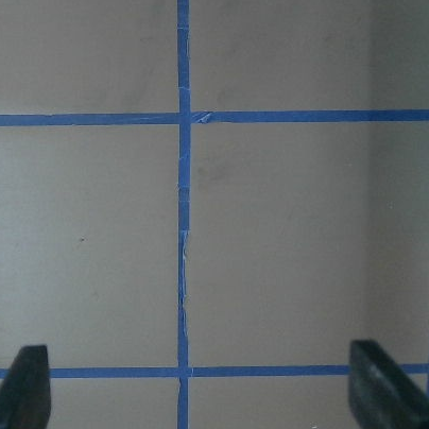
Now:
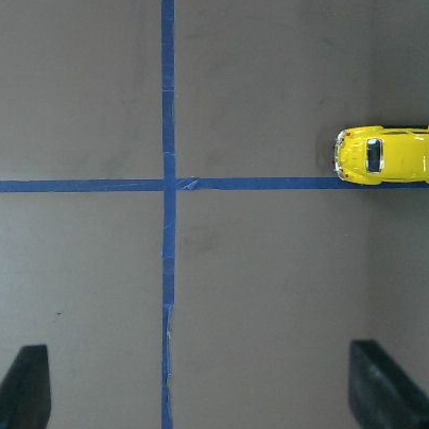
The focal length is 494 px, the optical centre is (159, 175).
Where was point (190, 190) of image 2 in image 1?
[204, 123]
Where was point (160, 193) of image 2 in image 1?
[176, 126]
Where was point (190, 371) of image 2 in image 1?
[203, 292]
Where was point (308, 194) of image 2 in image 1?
[314, 127]
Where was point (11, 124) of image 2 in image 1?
[35, 61]
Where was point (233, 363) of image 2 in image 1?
[243, 285]
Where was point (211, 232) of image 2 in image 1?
[223, 162]
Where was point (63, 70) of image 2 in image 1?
[84, 9]
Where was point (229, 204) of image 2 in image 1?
[240, 136]
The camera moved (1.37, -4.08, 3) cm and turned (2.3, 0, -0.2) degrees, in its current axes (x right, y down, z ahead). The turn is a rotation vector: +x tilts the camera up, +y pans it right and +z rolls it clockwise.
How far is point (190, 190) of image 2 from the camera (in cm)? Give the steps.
Same point in image 1: (204, 123)
Lens distortion: small
Without the rotation = (204, 123) rotated by (-2.3, 0, 0.2) degrees = (204, 143)
Shift in y = 143 − 190 = -47 px
Pixels from centre = 143 − 175 = -32 px
Depth = (focal length × move down − pixels from centre × move ahead) / shift = (494 × (-4.08) − (-32) × 3) / (-47) = (-2015.52 − (-96)) / (-47) = -1919.52 / (-47) = 40.8 cm
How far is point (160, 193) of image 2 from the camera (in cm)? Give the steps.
Same point in image 1: (176, 126)
Lens distortion: small
Without the rotation = (176, 126) rotated by (-2.3, 0, 0.2) degrees = (176, 146)
Shift in y = 146 − 193 = -47 px
Pixels from centre = 146 − 175 = -29 px
Depth = (focal length × move down − pixels from centre × move ahead) / shift = (494 × (-4.08) − (-29) × 3) / (-47) = (-2015.52 − (-87)) / (-47) = -1928.52 / (-47) = 41.0 cm
